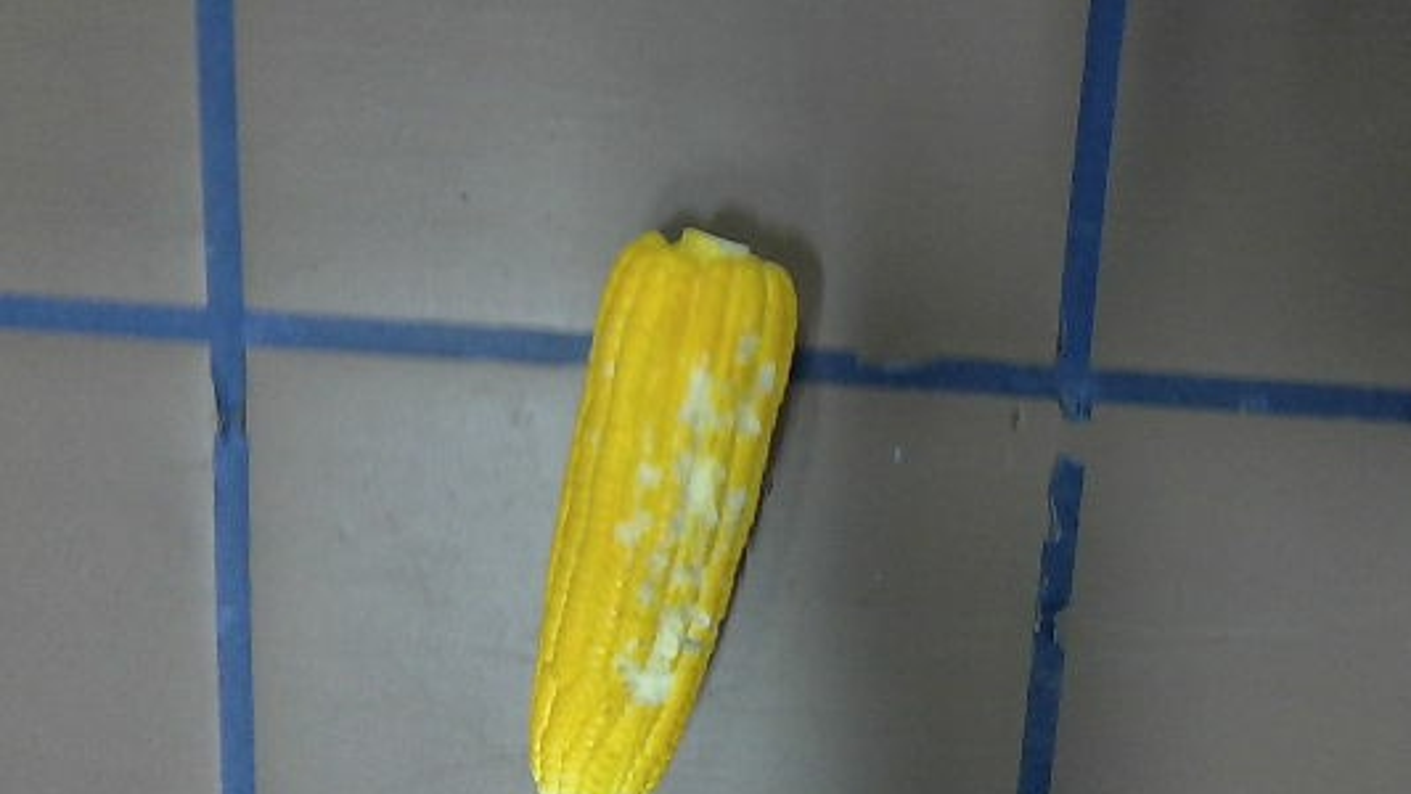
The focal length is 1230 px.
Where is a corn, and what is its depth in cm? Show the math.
Pixel: (692, 355)
Edge pixels: (557, 531), (735, 572)
Apparent span = sqrt((735 - 557)^2 + (572 - 531)^2) = 183 px
Actual span: about 4.7 cm
Distance = focal length * actual span / apparent span = 1230 * 4.7 / 183 = 31.6 cm
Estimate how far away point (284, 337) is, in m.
0.341
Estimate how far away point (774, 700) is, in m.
0.368
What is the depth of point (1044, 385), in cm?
35.1
